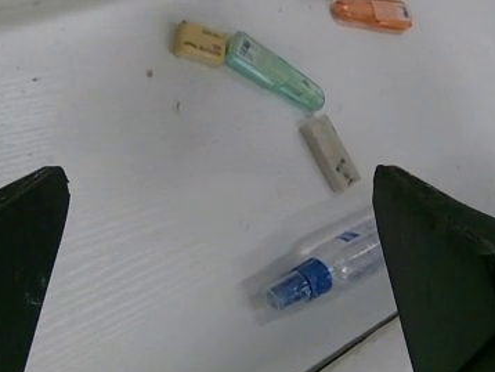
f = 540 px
Which way, left or right, would the blue cap at (309, 280) travel in the picture if someone kicked it straight at the yellow cap at (201, 44)? Answer: left
With a dark bar growing down from the image's top, would the blue cap at (309, 280) stay uncovered longer than the yellow cap at (201, 44)? Answer: yes
In standard image pixel coordinates, would the check x(the blue cap at (309, 280)) > x(the yellow cap at (201, 44)) pass? Answer: yes
